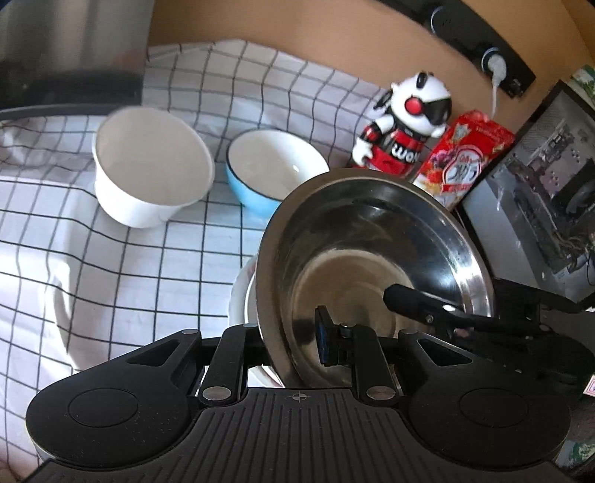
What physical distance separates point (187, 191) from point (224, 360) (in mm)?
252

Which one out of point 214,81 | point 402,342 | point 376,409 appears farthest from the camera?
point 214,81

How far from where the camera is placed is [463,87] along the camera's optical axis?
1.293ft

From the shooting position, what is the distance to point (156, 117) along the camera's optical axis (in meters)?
0.279

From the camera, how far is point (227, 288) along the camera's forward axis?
1.000ft

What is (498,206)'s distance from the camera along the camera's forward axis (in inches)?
18.13

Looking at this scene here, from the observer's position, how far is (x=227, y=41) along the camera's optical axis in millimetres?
307

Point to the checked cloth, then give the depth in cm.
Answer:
[93,260], 24.1 cm

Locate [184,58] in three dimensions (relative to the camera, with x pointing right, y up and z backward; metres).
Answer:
(-0.167, 0.271, -0.309)

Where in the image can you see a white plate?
(242, 297)

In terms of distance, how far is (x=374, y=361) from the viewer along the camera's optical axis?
76 mm

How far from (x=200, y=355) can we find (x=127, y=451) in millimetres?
51

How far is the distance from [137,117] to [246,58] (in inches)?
7.25

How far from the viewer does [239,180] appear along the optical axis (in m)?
0.298

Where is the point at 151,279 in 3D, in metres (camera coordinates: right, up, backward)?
(-0.164, -0.037, -0.274)

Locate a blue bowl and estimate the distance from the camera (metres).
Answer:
[268,174], 0.380 metres

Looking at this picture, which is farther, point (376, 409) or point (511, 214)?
point (511, 214)

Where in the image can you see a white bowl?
(148, 167)

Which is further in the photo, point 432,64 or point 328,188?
point 432,64

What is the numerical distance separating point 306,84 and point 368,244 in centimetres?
33.3

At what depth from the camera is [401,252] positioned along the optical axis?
0.638 ft
